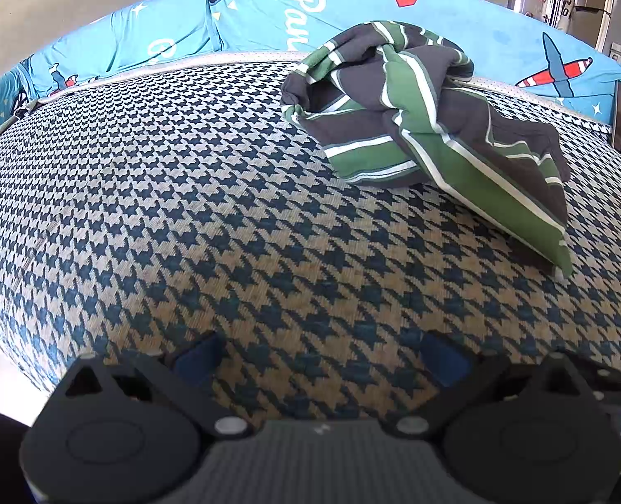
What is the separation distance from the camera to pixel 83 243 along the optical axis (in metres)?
0.198

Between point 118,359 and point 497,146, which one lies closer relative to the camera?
point 118,359

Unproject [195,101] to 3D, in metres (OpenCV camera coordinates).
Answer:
(-0.152, -0.198, 0.350)

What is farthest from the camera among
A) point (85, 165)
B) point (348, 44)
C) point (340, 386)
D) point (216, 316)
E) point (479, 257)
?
point (85, 165)

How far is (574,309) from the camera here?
5.73 inches

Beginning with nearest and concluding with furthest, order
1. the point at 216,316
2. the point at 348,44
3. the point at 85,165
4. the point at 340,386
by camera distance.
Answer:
the point at 340,386 → the point at 216,316 → the point at 348,44 → the point at 85,165

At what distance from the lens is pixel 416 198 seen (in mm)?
221

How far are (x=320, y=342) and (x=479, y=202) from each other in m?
0.134

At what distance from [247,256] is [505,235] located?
18.0 centimetres

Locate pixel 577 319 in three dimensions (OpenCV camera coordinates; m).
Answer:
(0.175, 0.043, 0.141)

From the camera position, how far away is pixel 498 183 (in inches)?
6.81

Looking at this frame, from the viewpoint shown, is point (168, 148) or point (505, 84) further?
point (505, 84)

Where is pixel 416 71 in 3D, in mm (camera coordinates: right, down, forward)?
(73, -127, 178)

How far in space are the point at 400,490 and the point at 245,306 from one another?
133 mm

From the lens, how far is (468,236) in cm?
19.1

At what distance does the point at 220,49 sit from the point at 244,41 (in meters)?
0.049

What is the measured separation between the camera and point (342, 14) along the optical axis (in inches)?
15.66

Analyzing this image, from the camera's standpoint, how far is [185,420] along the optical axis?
2.23 inches

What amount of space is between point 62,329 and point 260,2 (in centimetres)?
55.3

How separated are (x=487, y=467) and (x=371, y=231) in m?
0.165

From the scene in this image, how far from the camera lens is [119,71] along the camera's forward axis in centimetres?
49.0

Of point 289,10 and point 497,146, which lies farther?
point 289,10

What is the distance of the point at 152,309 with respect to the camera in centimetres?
16.1
